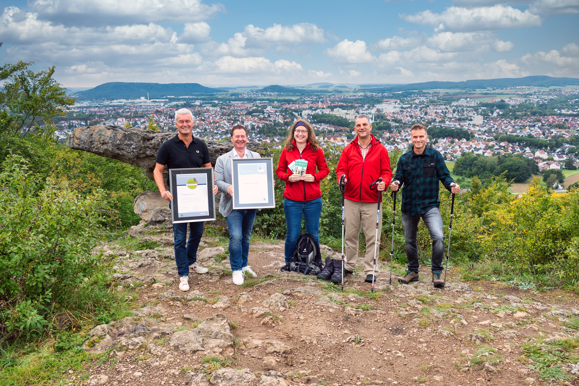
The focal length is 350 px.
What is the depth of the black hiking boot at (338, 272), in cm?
551.2
